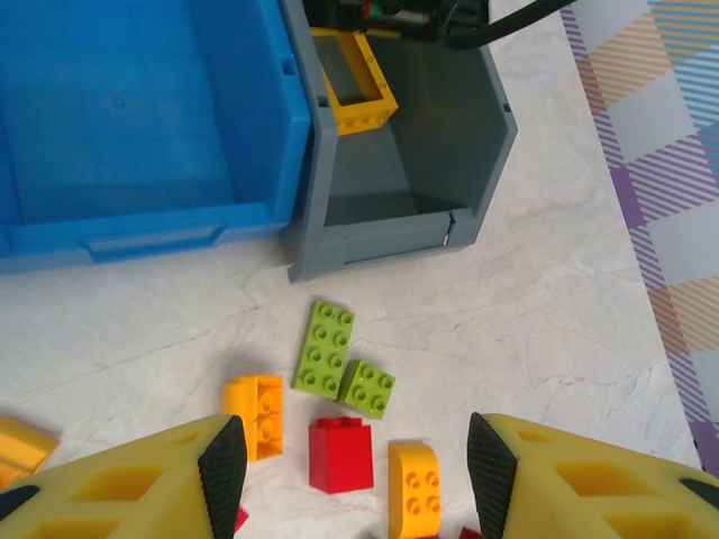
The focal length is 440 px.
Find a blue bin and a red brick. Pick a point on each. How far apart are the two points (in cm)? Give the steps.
Blue bin: pixel (147, 236), depth ≈ 23.3 cm
Red brick: pixel (339, 458), depth ≈ 27.2 cm
Gap in the image plane ≈ 16.8 cm
Depth gap = 27.2 − 23.3 = 3.9 cm
Total distance = √(gap in the image plane² + depth gap²) = √(16.8² + 3.9²) = 17.2 cm
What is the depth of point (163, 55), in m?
0.315
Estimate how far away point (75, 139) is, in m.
0.273
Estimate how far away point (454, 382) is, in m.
0.364
